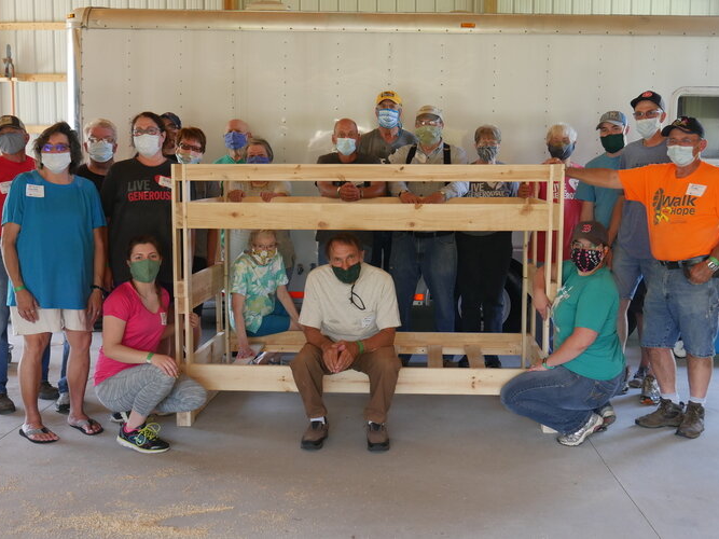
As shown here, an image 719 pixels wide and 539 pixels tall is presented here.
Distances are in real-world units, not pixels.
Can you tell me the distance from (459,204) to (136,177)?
203cm

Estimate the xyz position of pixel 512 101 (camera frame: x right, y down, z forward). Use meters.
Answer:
(1.33, -1.45, 6.06)

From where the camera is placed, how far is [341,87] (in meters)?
6.09

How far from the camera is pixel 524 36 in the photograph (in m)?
6.00

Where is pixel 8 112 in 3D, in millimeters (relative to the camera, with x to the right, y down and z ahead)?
(-6747, -3012, 13595)

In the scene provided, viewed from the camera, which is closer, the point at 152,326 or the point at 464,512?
the point at 464,512

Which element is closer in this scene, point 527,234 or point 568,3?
point 527,234

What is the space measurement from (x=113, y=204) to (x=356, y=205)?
1548 mm

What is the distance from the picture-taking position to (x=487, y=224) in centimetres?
420

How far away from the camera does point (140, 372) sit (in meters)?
4.08

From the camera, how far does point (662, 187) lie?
4326 millimetres

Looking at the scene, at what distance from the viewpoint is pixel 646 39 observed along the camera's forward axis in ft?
19.7

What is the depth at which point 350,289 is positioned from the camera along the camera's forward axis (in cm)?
441

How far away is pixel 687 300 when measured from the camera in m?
4.26

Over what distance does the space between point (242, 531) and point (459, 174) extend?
2.33 meters

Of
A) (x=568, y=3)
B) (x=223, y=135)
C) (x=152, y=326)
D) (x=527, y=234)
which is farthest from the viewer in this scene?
(x=568, y=3)

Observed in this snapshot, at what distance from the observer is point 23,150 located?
191 inches

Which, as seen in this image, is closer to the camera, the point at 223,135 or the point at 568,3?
the point at 223,135

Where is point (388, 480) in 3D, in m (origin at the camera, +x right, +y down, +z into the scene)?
(0.15, 1.10, 3.67)

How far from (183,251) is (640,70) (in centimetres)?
419

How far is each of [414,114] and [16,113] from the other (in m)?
10.6

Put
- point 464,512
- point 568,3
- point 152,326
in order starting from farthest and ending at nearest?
1. point 568,3
2. point 152,326
3. point 464,512

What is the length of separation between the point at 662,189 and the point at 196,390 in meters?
3.12
